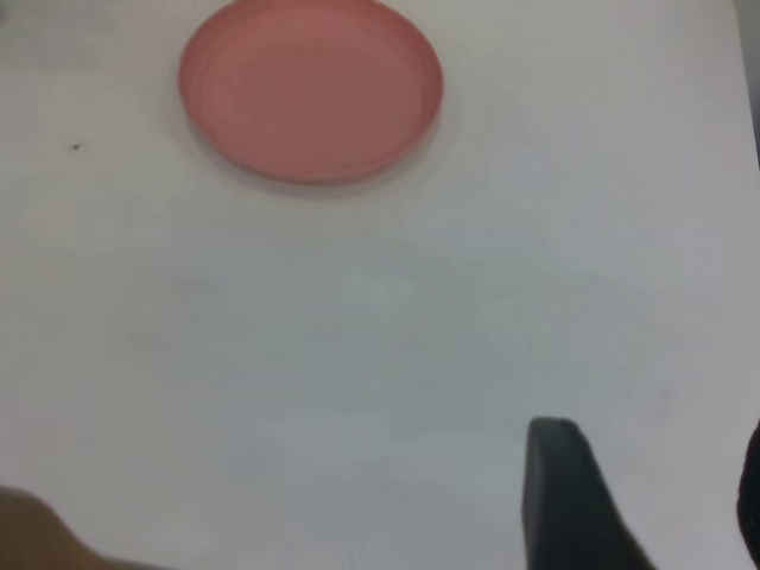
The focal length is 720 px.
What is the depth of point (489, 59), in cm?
61.9
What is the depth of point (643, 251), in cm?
53.0
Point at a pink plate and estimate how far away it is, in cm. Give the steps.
Pixel: (317, 92)
Endpoints: (181, 91), (442, 91)
Size in the image = 442 - 181 = 261 px
Physical size ≈ 20.3 cm
Distance = focal length * physical size / size in the image = 720 * 20.3 / 261 = 56.0 cm
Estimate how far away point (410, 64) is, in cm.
59.8
